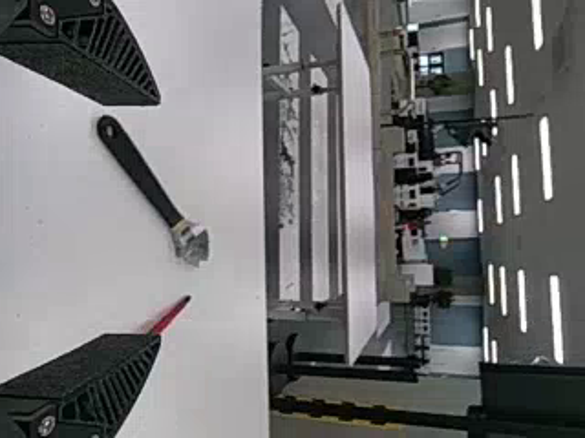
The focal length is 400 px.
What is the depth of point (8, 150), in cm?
26.2
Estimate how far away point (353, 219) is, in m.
1.361
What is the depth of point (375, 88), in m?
6.760
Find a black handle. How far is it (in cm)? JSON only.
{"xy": [112, 134], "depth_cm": 34.3}
